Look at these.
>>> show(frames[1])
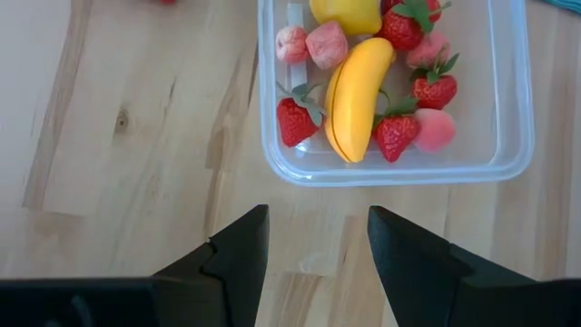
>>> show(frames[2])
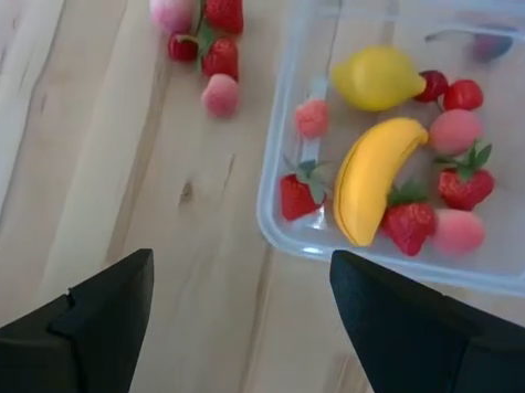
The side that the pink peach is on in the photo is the right.
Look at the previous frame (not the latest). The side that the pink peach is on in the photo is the right.
